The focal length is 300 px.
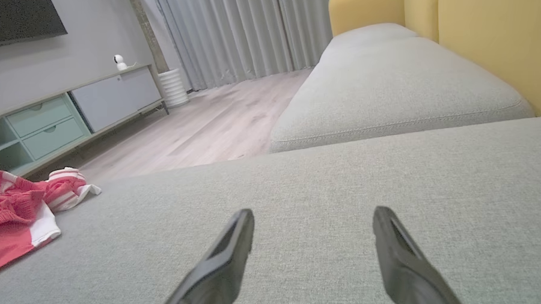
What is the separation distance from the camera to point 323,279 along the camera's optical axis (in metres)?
0.20

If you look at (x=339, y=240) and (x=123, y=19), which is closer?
(x=339, y=240)

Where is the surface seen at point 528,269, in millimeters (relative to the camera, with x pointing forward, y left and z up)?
(162, -166, -75)

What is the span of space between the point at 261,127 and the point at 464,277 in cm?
182.1

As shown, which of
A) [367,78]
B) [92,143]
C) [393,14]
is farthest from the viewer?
[92,143]

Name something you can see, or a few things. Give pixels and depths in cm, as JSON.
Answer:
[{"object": "low cabinet", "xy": [44, 116], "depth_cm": 212.0}]

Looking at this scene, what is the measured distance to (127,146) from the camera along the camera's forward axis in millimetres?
2454

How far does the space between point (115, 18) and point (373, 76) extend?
10.807ft

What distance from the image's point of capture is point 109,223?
1.279ft

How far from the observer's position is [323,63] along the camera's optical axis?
4.364 ft

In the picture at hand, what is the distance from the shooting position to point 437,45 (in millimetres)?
1087

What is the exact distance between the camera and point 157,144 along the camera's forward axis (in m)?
2.29

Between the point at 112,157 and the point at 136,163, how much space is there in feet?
1.46

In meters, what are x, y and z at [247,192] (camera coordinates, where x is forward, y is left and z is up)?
(0.355, 0.026, -0.048)

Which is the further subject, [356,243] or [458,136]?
[458,136]

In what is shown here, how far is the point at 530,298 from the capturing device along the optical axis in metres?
0.15

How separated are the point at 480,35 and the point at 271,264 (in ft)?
3.07

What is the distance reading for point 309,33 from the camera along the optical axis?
11.918 ft
